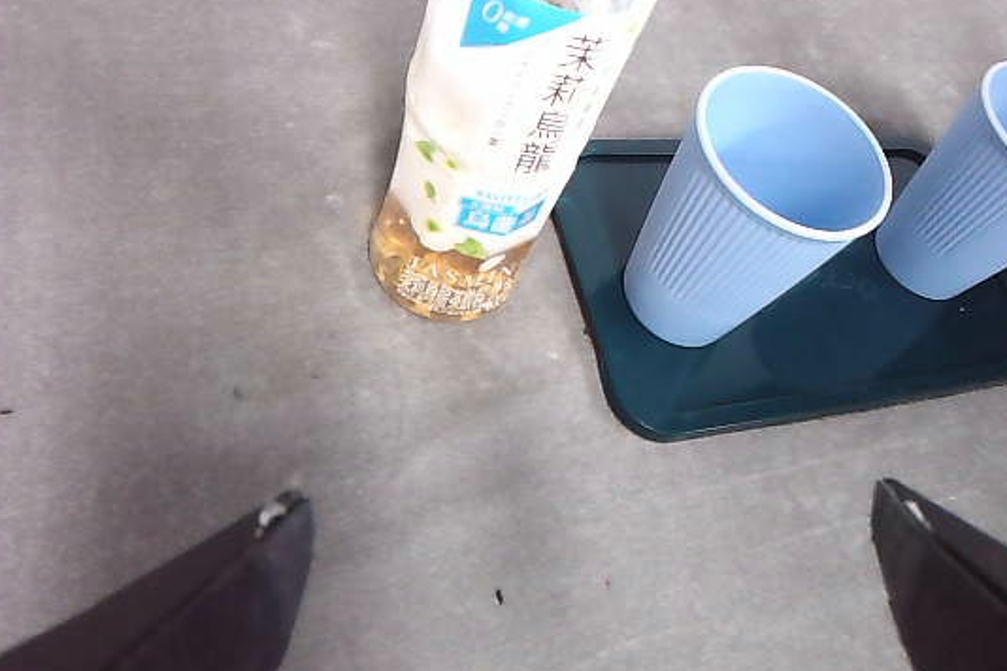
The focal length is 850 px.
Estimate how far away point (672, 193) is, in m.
0.34
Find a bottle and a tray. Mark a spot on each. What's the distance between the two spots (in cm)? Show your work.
Bottle: at (540, 2), depth ~ 23.0 cm
Tray: at (847, 342), depth ~ 42.5 cm
Difference in the image plane ~ 17.2 cm
Depth difference = 42.5 - 23.0 = 19.5 cm
Straight-line distance = sqrt(difference in the image plane**2 + depth difference**2) = sqrt(17.2**2 + 19.5**2) = 26.0 cm
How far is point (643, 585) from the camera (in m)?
0.33
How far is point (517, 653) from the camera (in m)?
0.30
